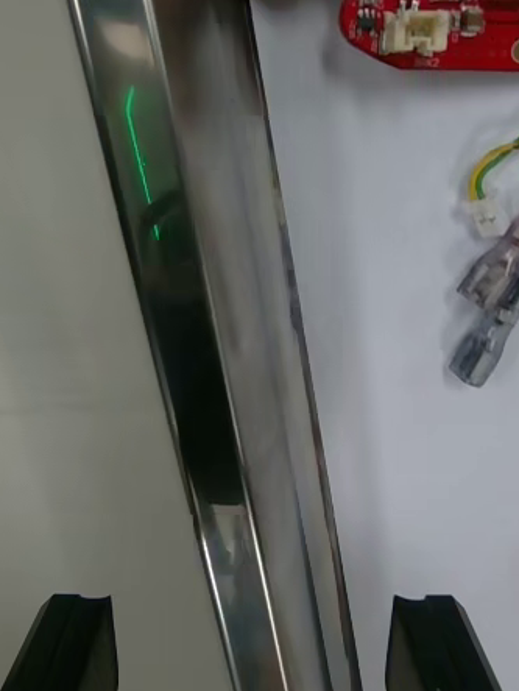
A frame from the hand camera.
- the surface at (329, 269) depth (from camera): 11.8 cm
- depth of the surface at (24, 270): 12.4 cm
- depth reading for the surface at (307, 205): 11.4 cm
